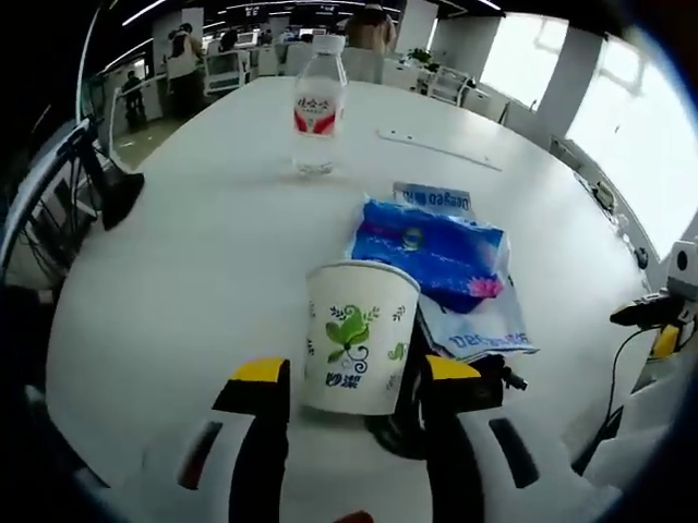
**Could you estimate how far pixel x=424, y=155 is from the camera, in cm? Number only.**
36.7

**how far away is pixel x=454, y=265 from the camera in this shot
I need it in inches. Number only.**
7.0

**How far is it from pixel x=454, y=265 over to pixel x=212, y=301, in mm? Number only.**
203

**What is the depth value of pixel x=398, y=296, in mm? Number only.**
124

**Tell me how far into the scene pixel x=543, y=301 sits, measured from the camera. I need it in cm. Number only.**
21.8

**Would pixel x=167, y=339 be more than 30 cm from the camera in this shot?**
Nope

